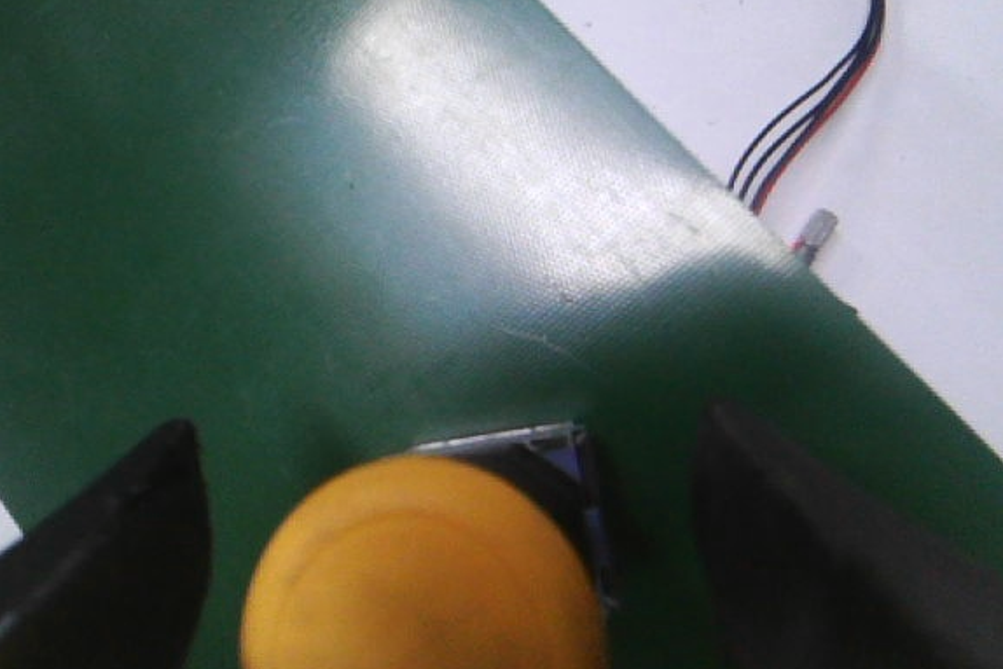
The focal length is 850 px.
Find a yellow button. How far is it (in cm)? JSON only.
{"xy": [416, 568], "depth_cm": 9.7}
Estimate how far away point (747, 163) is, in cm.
21.5
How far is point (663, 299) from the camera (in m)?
0.153
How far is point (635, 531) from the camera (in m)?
0.150
